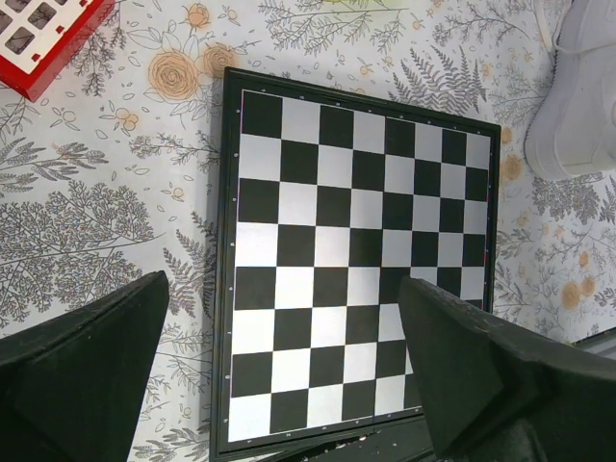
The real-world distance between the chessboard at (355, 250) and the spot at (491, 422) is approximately 12 in.
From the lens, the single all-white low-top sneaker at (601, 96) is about 18 in away.
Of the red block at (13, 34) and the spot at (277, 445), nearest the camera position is the red block at (13, 34).
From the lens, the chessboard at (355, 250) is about 15 in away.
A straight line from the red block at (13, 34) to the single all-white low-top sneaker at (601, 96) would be 21 in long.
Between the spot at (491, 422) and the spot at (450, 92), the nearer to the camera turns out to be the spot at (491, 422).
